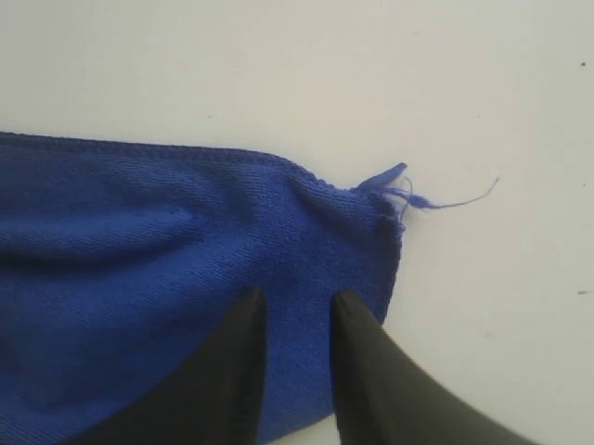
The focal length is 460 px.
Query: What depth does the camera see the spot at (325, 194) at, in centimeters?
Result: 18.5
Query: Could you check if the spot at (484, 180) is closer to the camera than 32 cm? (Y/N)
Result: Y
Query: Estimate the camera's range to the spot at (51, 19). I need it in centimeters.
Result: 19.4
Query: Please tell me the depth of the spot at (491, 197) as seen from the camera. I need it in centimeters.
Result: 19.1
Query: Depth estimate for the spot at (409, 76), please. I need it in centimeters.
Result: 19.0
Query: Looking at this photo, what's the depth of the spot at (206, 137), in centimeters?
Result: 19.4
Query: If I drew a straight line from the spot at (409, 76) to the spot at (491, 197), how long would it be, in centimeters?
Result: 6.1
